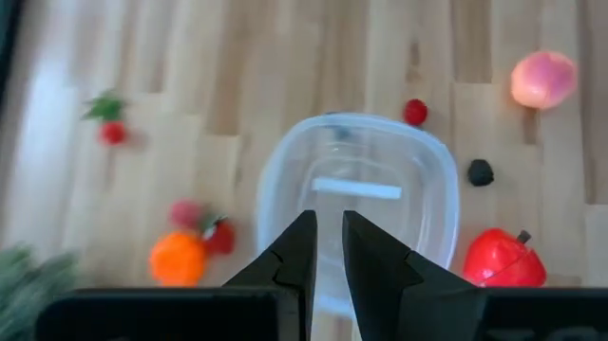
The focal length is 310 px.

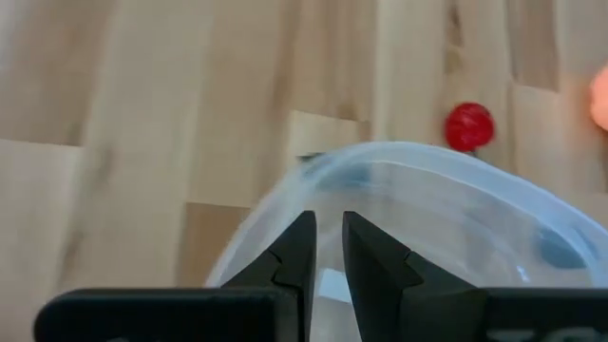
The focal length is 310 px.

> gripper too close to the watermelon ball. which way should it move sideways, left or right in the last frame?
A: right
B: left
B
